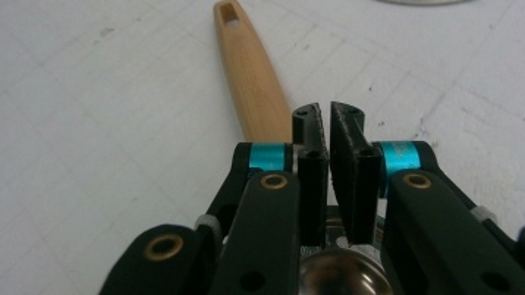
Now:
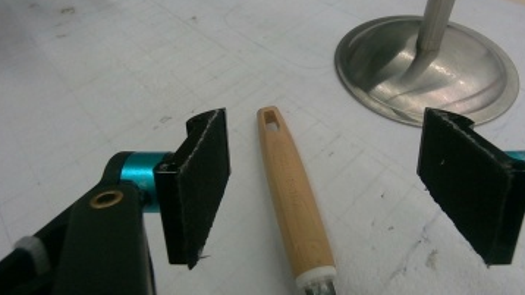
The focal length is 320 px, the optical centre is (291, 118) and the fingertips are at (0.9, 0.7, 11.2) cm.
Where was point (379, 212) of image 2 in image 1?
[366, 107]
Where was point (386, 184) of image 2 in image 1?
[374, 74]
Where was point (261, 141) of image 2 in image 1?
[219, 39]
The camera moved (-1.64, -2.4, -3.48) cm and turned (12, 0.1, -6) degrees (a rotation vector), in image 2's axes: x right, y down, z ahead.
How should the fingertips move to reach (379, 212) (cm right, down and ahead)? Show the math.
Match in image 1: (366, 107)
Lens distortion: small
Corrected for the turn = (366, 107) rotated by (-12, -0.1, 6) degrees = (364, 183)
Shift in y = 183 - 212 = -29 px
Pixels from centre = 183 - 118 = 65 px
Depth = (focal length · move down - pixels from centre · move ahead) / shift = (320 · (-2.4) - 65 · (-3.48)) / (-29) = (-768 - (-226.2)) / (-29) = -541.8 / (-29) = 18.7 cm
Right of the camera = (x - centre x) · depth / focal length = (379 - 291) · 18.7 / 320 = 5.1 cm
Down from the camera = (y - centre y) · depth / focal length = (212 - 118) · 18.7 / 320 = 5.5 cm
From the fingertips = (right, down, depth) - fingertips = (5.1, 5.5, 18.7) - (0.9, 0.7, 11.2) = (4.2, 4.8, 7.5) cm
Would closing now pinch that exact spot? no
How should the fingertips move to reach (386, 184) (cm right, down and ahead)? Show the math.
Match in image 1: (374, 74)
Lens distortion: small
Corrected for the turn = (374, 74) rotated by (-12, -0.1, 6) degrees = (374, 150)
Shift in y = 150 - 184 = -34 px
Pixels from centre = 150 - 118 = 32 px
Depth = (focal length · move down - pixels from centre · move ahead) / shift = (320 · (-2.4) - 32 · (-3.48)) / (-34) = (-768 - (-111.36)) / (-34) = -656.64 / (-34) = 19.3 cm
Right of the camera = (x - centre x) · depth / focal length = (386 - 291) · 19.3 / 320 = 5.7 cm
Down from the camera = (y - centre y) · depth / focal length = (184 - 118) · 19.3 / 320 = 4.0 cm
From the fingertips = (right, down, depth) - fingertips = (5.7, 4.0, 19.3) - (0.9, 0.7, 11.2) = (4.8, 3.3, 8.1) cm
Would closing now pinch that exact spot? no
